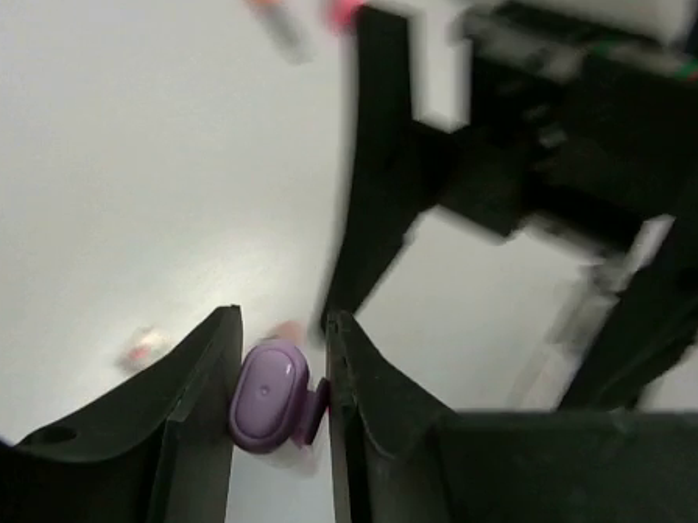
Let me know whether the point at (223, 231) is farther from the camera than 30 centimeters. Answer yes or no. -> Yes
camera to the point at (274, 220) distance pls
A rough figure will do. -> ~57 centimeters
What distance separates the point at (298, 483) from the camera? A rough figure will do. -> ~49 centimeters
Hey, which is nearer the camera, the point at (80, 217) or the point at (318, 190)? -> The point at (80, 217)
